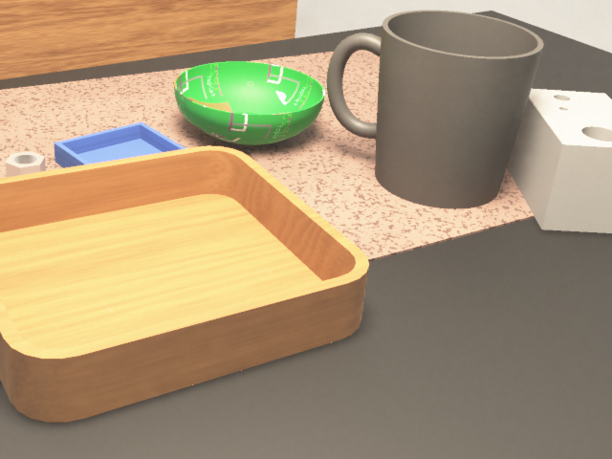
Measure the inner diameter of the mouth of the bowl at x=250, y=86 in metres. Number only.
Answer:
0.095
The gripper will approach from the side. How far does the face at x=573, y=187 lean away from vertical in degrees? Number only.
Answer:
0
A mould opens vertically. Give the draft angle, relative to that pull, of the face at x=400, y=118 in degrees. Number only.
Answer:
5
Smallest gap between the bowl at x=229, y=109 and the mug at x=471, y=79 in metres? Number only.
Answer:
0.009
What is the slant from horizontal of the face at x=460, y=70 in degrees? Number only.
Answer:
87
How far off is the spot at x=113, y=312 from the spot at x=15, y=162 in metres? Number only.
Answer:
0.155
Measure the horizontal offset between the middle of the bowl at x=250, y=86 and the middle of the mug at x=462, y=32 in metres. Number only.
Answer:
0.130
